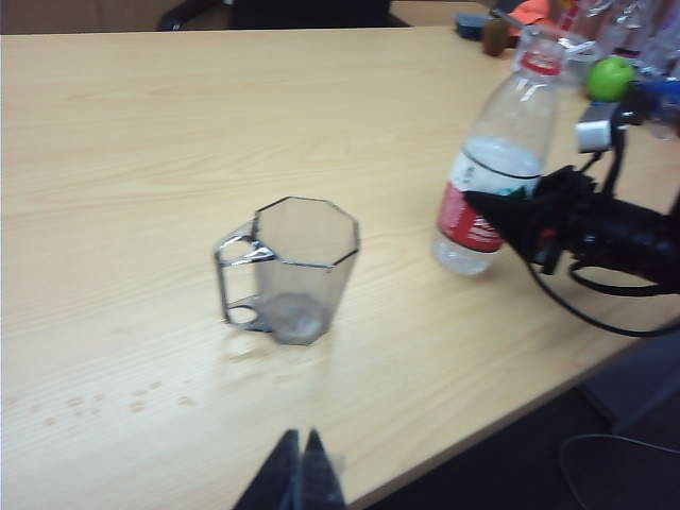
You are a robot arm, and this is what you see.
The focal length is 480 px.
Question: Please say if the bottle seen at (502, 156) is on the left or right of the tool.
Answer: Right

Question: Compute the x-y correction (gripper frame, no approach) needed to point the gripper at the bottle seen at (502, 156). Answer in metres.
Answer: 0.135m to the right, then 0.045m down

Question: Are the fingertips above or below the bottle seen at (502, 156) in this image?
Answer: Below

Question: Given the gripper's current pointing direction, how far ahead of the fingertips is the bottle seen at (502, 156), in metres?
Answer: Approximately 0.334m

